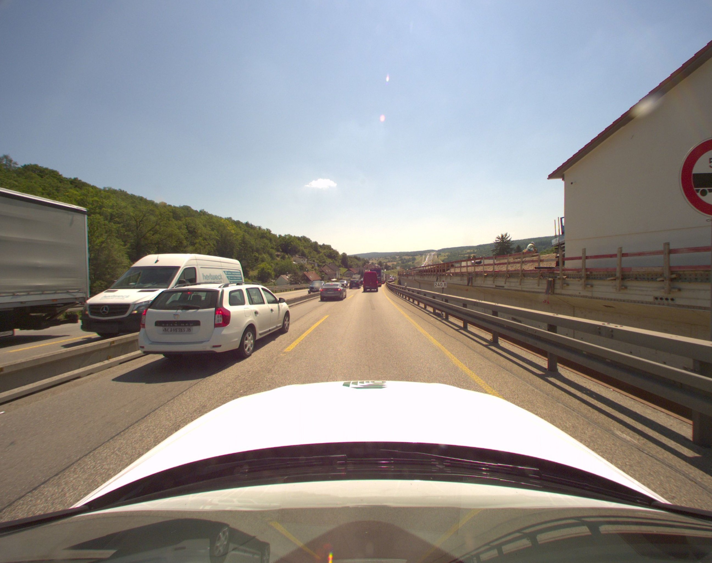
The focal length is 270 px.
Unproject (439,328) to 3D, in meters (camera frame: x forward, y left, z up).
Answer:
(8.30, -2.44, -1.51)

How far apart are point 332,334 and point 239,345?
9.57ft

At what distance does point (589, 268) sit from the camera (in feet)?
36.8

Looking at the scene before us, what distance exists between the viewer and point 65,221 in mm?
7878

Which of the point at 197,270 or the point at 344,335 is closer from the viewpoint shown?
the point at 344,335

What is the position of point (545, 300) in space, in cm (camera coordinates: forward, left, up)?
(1363, -944, -101)

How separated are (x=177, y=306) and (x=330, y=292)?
15689 mm

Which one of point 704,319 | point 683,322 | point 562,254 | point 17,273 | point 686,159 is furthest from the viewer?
point 562,254

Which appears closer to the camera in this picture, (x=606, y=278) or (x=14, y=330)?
(x=14, y=330)

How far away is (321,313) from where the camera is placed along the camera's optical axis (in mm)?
12768

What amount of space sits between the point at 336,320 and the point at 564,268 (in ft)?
36.0

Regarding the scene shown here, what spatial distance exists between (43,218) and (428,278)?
37.5 meters

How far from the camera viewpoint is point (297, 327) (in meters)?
8.82

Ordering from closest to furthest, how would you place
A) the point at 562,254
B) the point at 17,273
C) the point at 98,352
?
the point at 98,352
the point at 17,273
the point at 562,254

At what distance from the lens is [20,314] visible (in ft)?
23.2

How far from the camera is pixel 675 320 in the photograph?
9.25 m

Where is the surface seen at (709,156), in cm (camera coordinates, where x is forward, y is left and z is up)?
(252, -329, 115)

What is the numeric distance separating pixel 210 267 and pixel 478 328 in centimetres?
983

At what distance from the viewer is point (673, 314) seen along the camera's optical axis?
8.81m

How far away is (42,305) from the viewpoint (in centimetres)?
731

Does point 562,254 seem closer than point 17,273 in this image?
No

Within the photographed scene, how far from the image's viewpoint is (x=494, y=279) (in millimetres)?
19083

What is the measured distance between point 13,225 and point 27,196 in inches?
32.5
